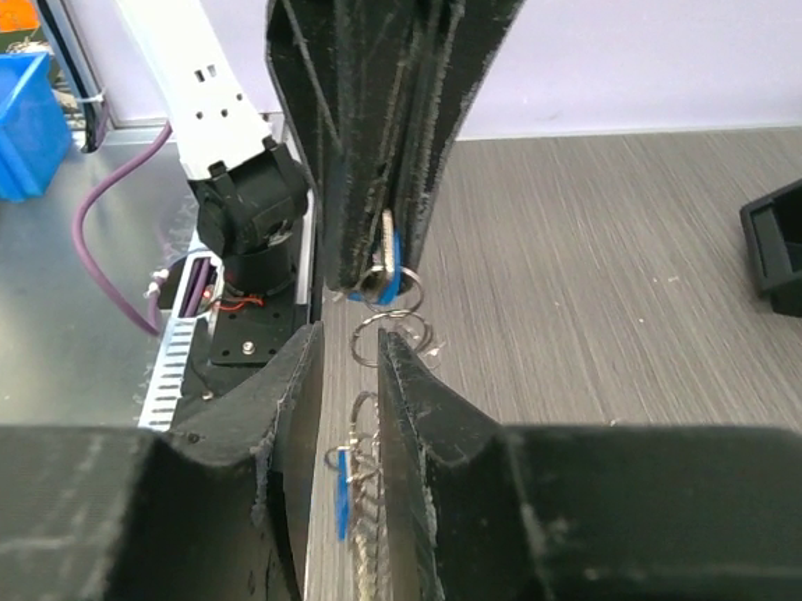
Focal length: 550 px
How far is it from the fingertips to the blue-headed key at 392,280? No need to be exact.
0.02 metres
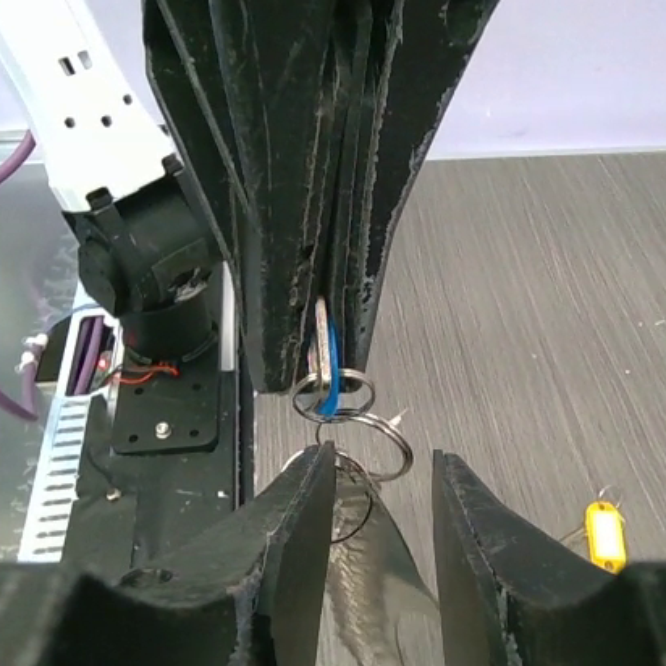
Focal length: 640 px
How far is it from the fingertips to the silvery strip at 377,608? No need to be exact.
0.24 metres
